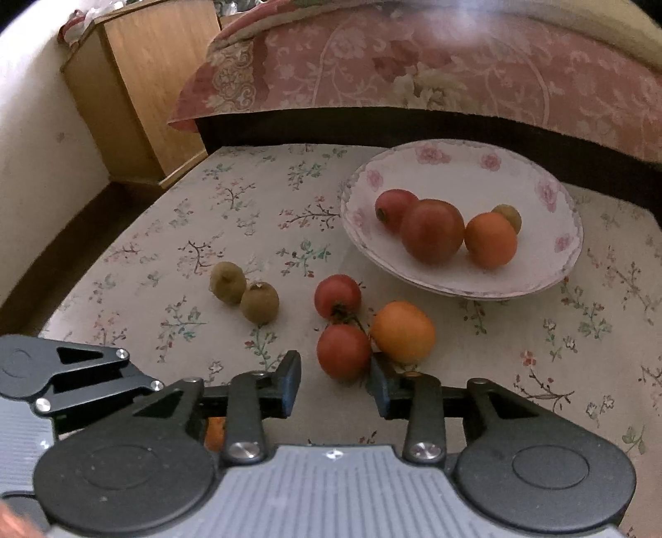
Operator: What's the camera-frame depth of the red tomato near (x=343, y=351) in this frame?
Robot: 5.9 inches, roughly.
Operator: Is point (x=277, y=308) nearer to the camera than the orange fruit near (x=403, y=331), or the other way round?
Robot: The nearer one is the orange fruit near (x=403, y=331).
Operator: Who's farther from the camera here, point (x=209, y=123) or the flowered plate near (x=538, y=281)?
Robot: I'd go with point (x=209, y=123).
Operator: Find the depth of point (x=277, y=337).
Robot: About 7.6 inches.
